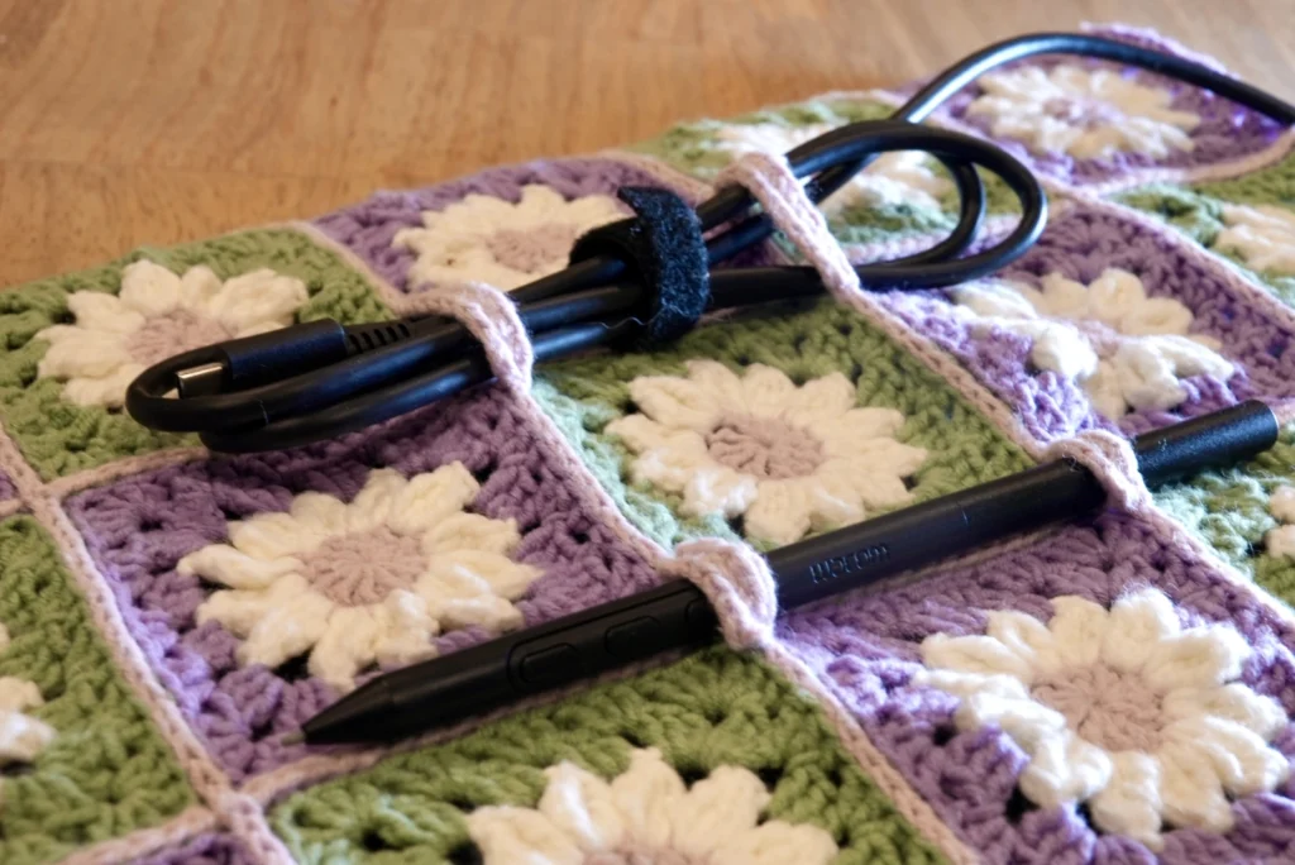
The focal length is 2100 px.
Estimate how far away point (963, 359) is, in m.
0.350
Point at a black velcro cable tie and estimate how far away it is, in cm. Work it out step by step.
Location: (658, 258)
Endpoints: (626, 186), (689, 329)
Apparent size = sqrt((689 - 626)^2 + (329 - 186)^2) = 156 px
Physical size: about 2.6 cm
Distance = focal length * physical size / apparent size = 2100 * 2.6 / 156 = 35.0 cm
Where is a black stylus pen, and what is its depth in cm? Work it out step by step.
Location: (791, 564)
Endpoints: (309, 736), (1272, 417)
Apparent size = sqrt((1272 - 309)^2 + (736 - 417)^2) = 1014 px
Physical size: about 14.5 cm
Distance = focal length * physical size / apparent size = 2100 * 14.5 / 1014 = 30.0 cm
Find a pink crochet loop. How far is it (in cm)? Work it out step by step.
Location: (794, 216)
Endpoints: (744, 156), (858, 295)
Apparent size = sqrt((858 - 744)^2 + (295 - 156)^2) = 180 px
Physical size: about 3.1 cm
Distance = focal length * physical size / apparent size = 2100 * 3.1 / 180 = 36.2 cm
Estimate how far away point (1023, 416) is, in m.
0.339
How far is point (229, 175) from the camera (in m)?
0.412
